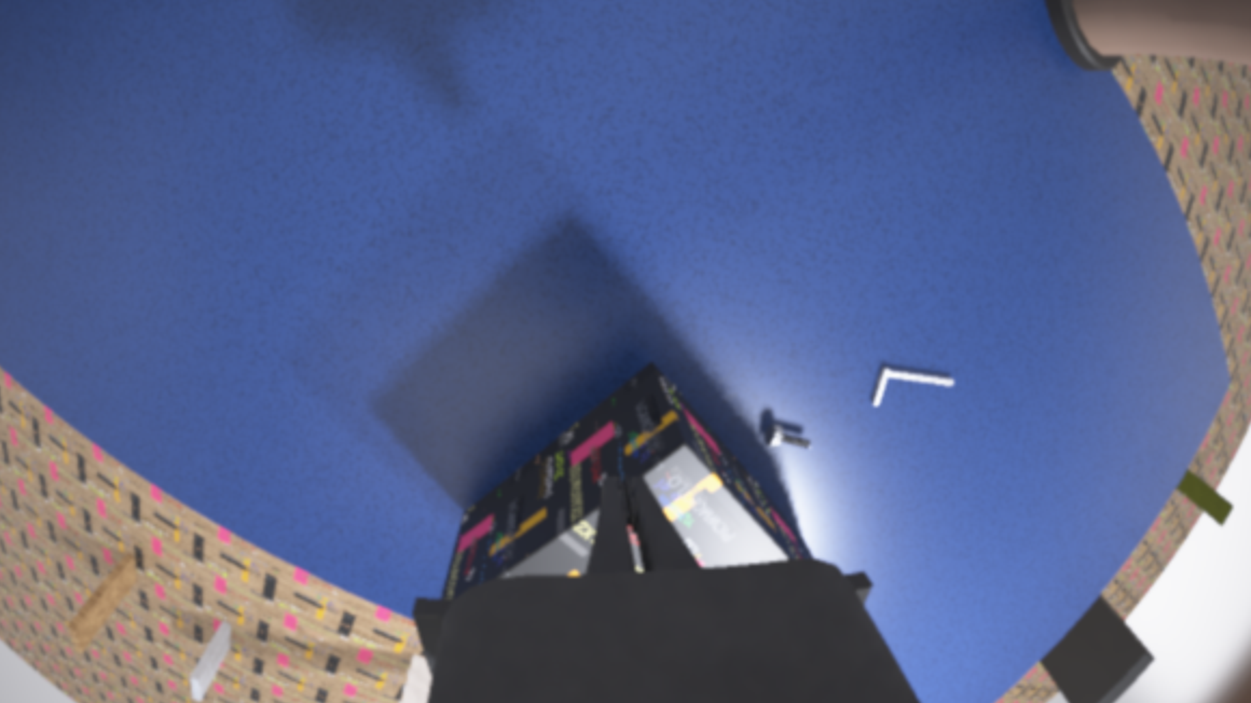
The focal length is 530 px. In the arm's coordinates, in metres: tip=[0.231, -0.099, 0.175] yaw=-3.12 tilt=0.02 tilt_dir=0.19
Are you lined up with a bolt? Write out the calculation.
Bolt: pixel (786, 438)
Where the gripper would land: (599, 344)
Offset right in the picture ≈ 0.119 m
Offset up in the picture ≈ -0.059 m
Picture right, in the arm's axes = (cos(yaw), sin(yaw)) = (cos(-3.12), sin(-3.12)) = (-1.000, -0.022)
Picture up, in the arm's axes = (-sin(yaw), cos(yaw)) = (0.022, -1.000)
Move = offset right × picture right + offset up × picture up = 0.119 × (-1.000, -0.022) + (-0.059) × (0.022, -1.000) = (-0.120, 0.056) m
Goal = tip + move = (0.231, -0.099) + (-0.120, 0.056) = (0.111, -0.043) m
Length of the move = √((-0.120)² + 0.056²) = 0.132 m
Lined up (within 0.02 m)? 0.132 ≥ 0.02, so no
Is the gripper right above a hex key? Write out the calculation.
Hex key: pixel (906, 376)
Where the gripper would land: (599, 344)
Offset right in the picture ≈ 0.207 m
Offset up in the picture ≈ -0.017 m
Picture right, in the arm's axes = (cos(yaw), sin(yaw)) = (cos(-3.12), sin(-3.12)) = (-1.000, -0.022)
Picture up, in the arm's axes = (-sin(yaw), cos(yaw)) = (0.022, -1.000)
Move = offset right × picture right + offset up × picture up = 0.207 × (-1.000, -0.022) + (-0.017) × (0.022, -1.000) = (-0.207, 0.012) m
Goal = tip + move = (0.231, -0.099) + (-0.207, 0.012) = (0.024, -0.087) m
Length of the move = √((-0.207)² + 0.012²) = 0.207 m
Lined up (within 0.02 m)? 0.207 ≥ 0.02, so no
